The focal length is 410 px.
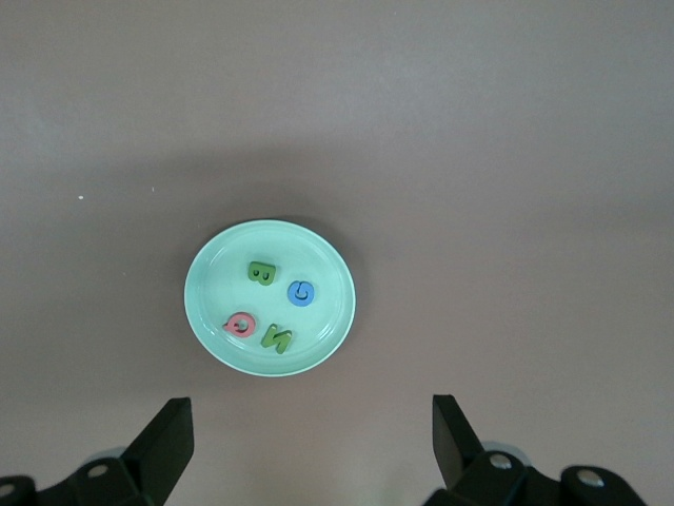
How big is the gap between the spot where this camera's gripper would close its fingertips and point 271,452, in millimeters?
470

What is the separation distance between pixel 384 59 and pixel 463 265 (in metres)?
0.251

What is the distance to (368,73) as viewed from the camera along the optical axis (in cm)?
42.7

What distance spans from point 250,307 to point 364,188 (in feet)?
0.655

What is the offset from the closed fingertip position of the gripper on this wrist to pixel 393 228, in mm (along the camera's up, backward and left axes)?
(91, -315, -74)

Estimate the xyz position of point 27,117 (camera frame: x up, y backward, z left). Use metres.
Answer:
(0.145, -0.426, 0.328)

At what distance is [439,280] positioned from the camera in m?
0.501

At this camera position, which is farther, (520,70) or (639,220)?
(639,220)

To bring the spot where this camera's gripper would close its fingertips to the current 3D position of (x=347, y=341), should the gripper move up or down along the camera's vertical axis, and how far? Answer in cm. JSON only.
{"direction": "down", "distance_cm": 5.0}

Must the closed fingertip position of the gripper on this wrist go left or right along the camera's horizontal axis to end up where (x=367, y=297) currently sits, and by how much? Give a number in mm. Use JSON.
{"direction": "right", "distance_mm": 45}

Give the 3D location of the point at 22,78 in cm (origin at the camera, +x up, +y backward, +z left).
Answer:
(18.1, -41.5, 32.5)

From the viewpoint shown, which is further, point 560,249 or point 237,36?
point 560,249

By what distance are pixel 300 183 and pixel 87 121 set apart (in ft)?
0.769

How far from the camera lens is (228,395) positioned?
1.769 ft

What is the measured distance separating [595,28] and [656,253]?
10.96 inches

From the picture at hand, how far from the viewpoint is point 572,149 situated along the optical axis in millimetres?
459

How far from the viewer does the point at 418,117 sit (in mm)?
442

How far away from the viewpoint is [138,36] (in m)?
0.408

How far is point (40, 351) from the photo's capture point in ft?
1.670

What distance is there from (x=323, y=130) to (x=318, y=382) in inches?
12.54

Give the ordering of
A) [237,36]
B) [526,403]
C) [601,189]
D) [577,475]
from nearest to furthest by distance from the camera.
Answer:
[577,475]
[237,36]
[601,189]
[526,403]

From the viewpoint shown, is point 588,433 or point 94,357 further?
point 588,433

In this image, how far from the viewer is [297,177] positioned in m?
0.457

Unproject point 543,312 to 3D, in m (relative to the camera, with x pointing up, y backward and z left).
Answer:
(-0.074, -0.520, -0.263)

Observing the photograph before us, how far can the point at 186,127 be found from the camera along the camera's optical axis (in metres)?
0.436

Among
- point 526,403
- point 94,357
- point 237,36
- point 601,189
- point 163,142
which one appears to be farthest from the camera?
point 526,403

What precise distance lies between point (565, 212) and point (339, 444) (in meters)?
0.424
